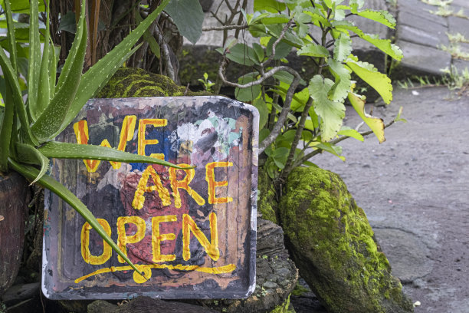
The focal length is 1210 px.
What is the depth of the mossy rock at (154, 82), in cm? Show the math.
Opposite edges: (97, 93), (212, 93)
True span: about 25.6 cm
Span in the image = 212 - 97 = 115 px
Distance from the camera = focal length * true span / span in the image = 1210 * 25.6 / 115 = 269.4 cm
